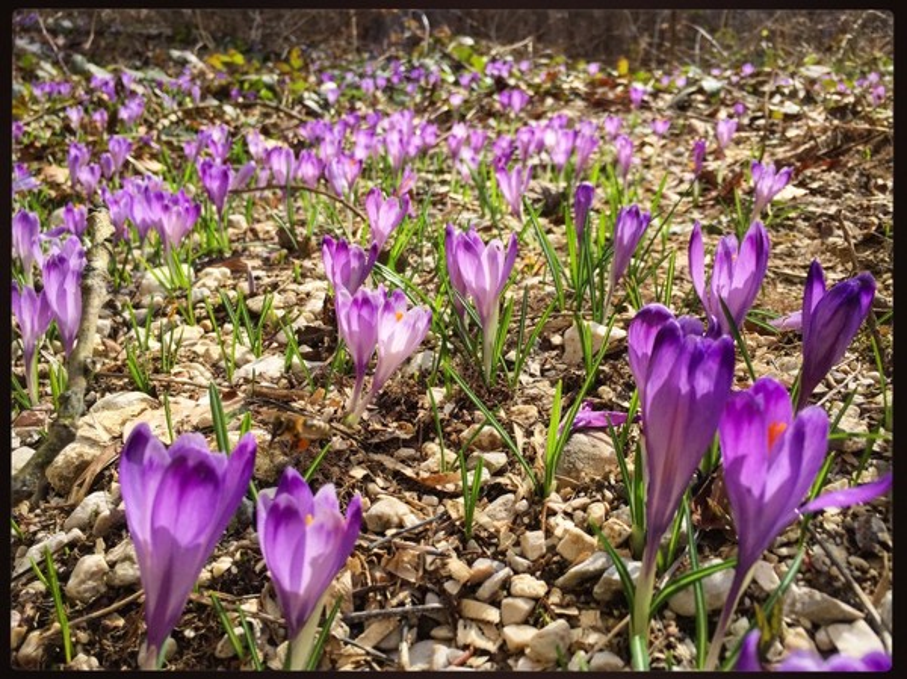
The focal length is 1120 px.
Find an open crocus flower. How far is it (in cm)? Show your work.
Pixel: (671, 424)
Edge pixels: (644, 641), (684, 327)
Span in the image = sqrt((684 - 644)**2 + (641 - 327)**2) = 317 px
Real span ~ 9.2 cm
Distance = focal length * real span / span in the image = 1120 * 9.2 / 317 = 32.5 cm
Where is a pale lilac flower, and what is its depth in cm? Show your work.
Pixel: (177, 516)
Edge pixels: (150, 664), (192, 434)
Span in the image = sqrt((192 - 150)**2 + (664 - 434)**2) = 234 px
Real span ~ 6.3 cm
Distance = focal length * real span / span in the image = 1120 * 6.3 / 234 = 30.2 cm
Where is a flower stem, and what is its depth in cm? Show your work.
Pixel: (726, 616)
Edge pixels: (706, 670), (750, 567)
Span in the image = sqrt((750 - 706)**2 + (670 - 567)**2) = 112 px
Real span ~ 3.2 cm
Distance = focal length * real span / span in the image = 1120 * 3.2 / 112 = 32.0 cm
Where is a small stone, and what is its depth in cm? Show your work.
Pixel: (818, 607)
Edge pixels: (786, 598), (860, 617)
Span in the image = sqrt((860 - 786)**2 + (617 - 598)**2) = 76 px
Real span ~ 2.4 cm
Distance = focal length * real span / span in the image = 1120 * 2.4 / 76 = 35.4 cm
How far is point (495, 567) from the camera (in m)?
0.399
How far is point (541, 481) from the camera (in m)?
0.443
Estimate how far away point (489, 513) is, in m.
0.429
